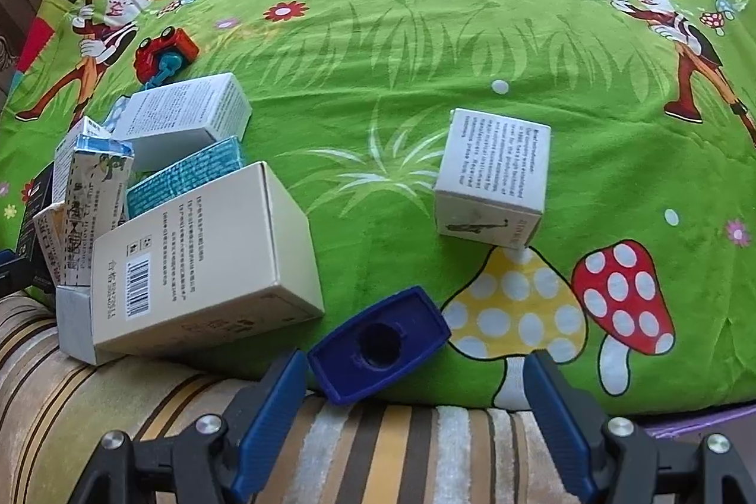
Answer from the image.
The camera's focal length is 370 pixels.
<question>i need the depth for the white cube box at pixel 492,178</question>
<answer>Maybe 127 millimeters.</answer>
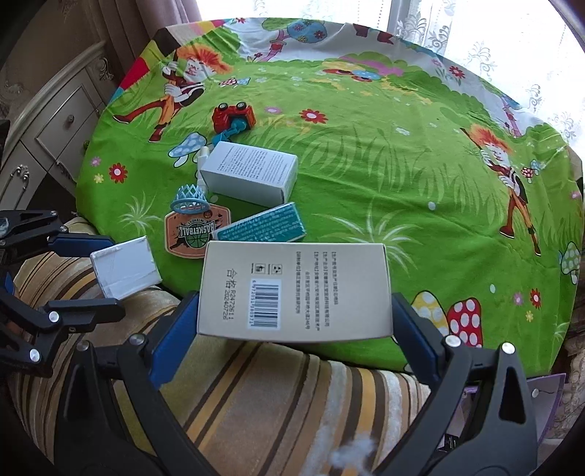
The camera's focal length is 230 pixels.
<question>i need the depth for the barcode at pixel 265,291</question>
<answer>Maybe 102 millimeters.</answer>
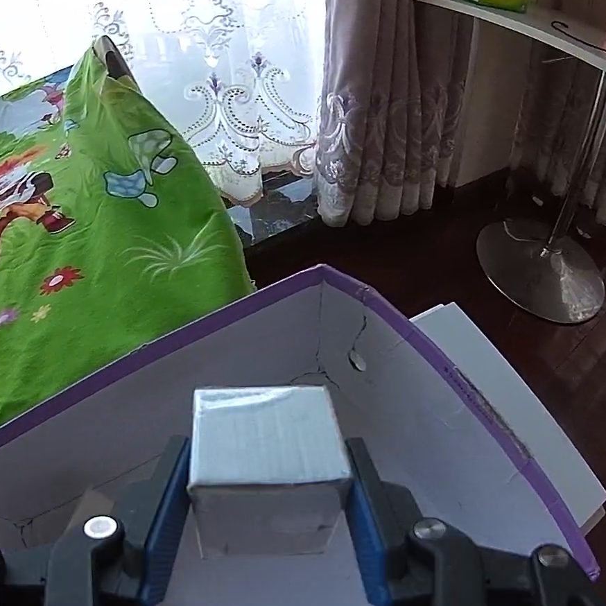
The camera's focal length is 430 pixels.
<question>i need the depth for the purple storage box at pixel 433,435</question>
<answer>Maybe 243 millimeters.</answer>
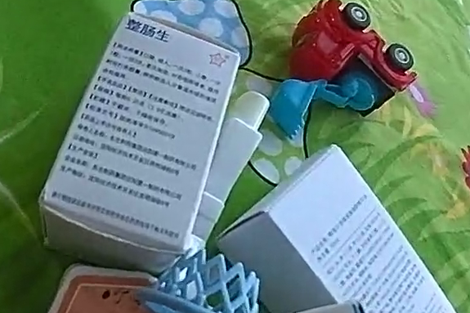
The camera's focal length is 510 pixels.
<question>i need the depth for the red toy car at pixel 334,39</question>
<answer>Maybe 197 millimeters.</answer>
